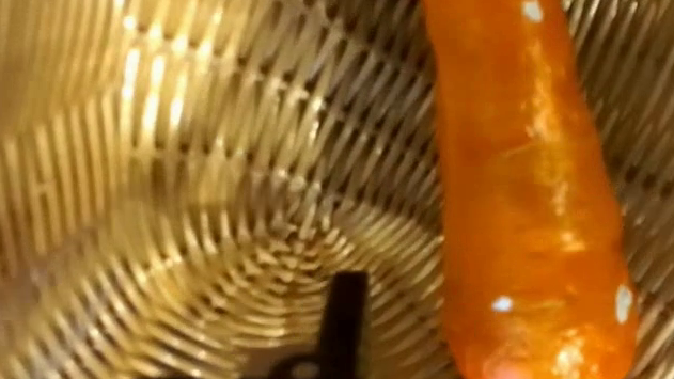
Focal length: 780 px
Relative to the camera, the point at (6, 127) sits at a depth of 12.3 centimeters.
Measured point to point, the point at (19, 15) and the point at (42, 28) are 1.0 centimeters apart.
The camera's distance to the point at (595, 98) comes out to 18.2 centimeters.
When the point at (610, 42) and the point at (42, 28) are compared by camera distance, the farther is the point at (610, 42).
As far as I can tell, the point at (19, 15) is 11.1 centimeters from the camera.
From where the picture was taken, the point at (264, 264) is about 18.1 centimeters away.
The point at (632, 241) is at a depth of 17.2 centimeters.
